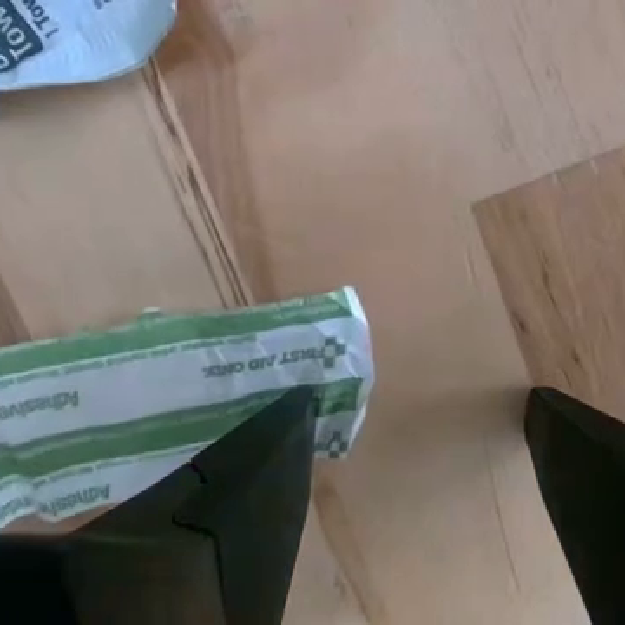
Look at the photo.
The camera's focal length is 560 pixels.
**Question:** I need to know whether the green-striped strip packet at pixel (143, 408) is less than 4 cm from the hand's fingertips. (yes/no)
**Answer:** no

